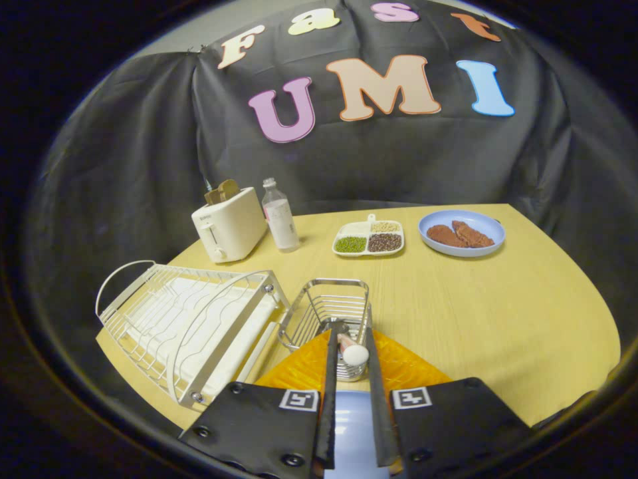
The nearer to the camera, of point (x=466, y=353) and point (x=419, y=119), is point (x=466, y=353).
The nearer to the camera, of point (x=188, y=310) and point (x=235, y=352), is point (x=235, y=352).
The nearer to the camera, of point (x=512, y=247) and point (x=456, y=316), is point (x=456, y=316).
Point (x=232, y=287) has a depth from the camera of 43.3 centimetres.
